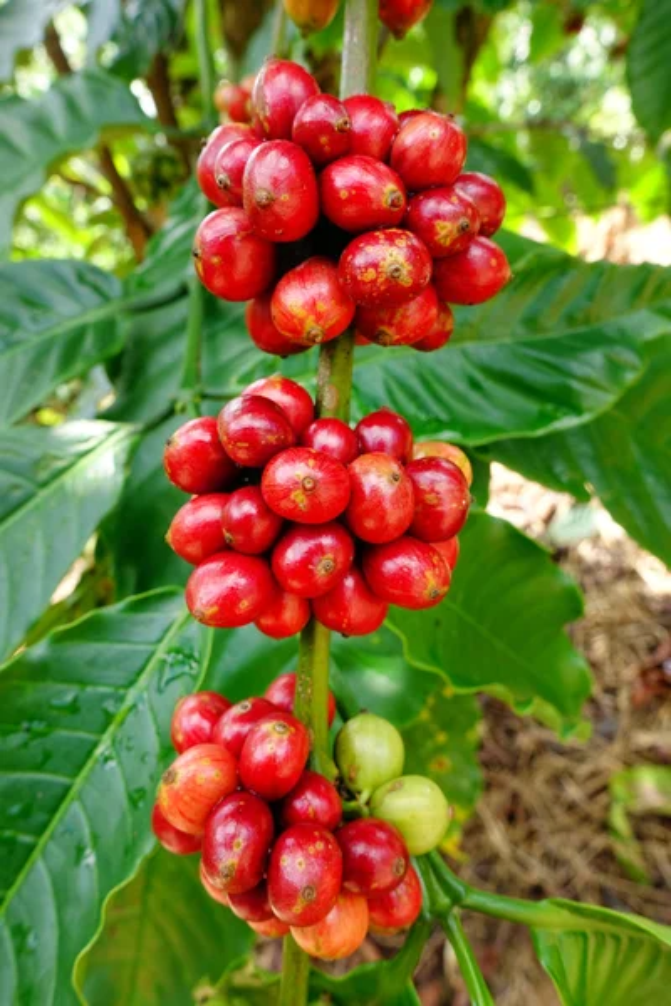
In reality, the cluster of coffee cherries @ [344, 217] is 46 millimeters wide.
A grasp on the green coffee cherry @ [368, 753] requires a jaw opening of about 11 millimeters.
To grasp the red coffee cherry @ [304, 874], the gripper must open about 14 millimeters.
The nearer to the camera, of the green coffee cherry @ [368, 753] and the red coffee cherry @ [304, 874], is the red coffee cherry.
